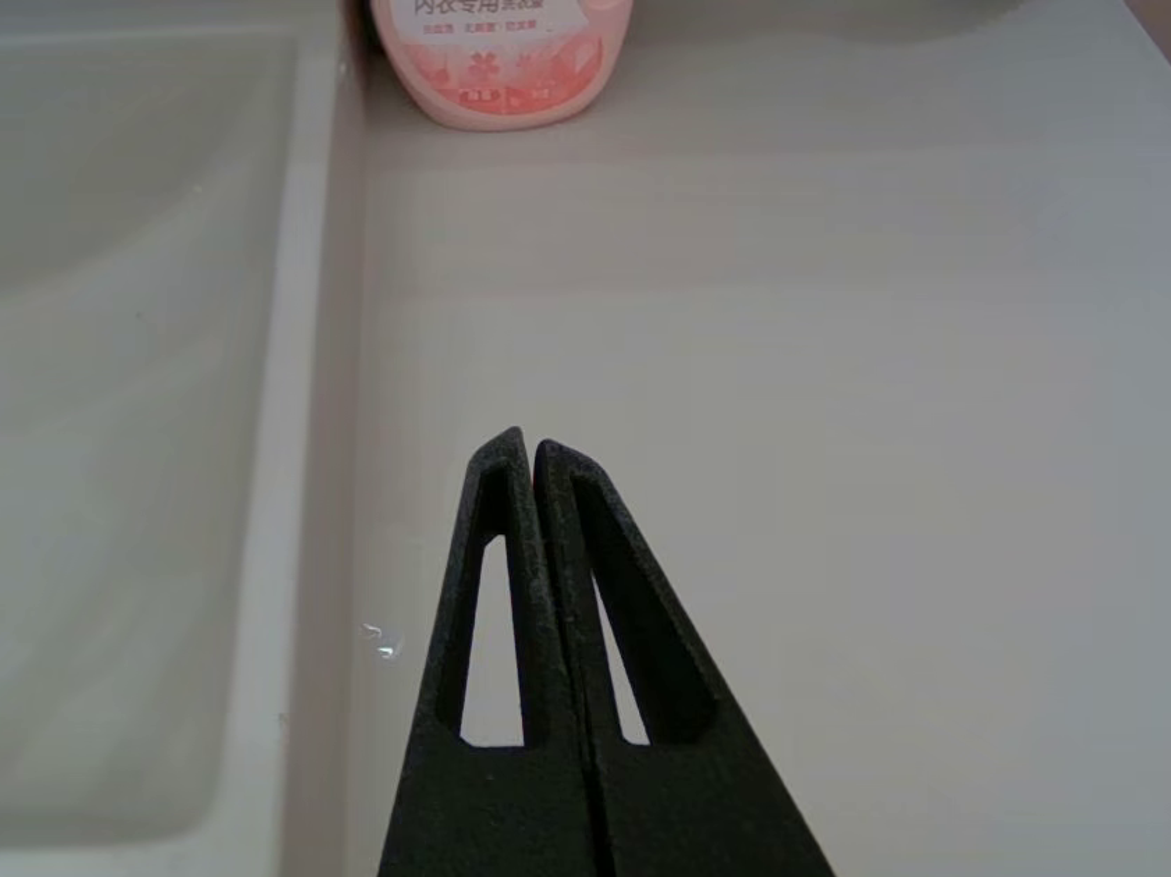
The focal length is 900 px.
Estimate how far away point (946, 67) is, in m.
0.343
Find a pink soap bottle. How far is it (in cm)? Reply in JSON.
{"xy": [490, 57], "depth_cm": 28.2}
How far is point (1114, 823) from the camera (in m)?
0.194
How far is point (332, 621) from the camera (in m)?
0.201
